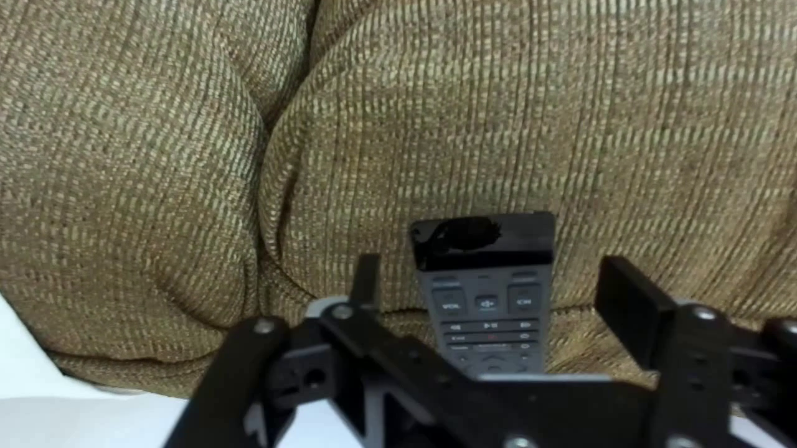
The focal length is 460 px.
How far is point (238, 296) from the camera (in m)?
0.216
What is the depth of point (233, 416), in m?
0.082
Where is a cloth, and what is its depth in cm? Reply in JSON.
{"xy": [239, 135], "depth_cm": 20.9}
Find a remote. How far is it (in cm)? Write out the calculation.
Pixel: (482, 254)
Opposite edges: (425, 302), (550, 294)
Size in the image = sqrt((550 - 425)^2 + (302 - 294)^2) = 125 px
Real size ≈ 4.2 cm
Distance from the camera = focal length * real size / size in the image = 460 * 4.2 / 125 = 15.5 cm
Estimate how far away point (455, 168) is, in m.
0.175
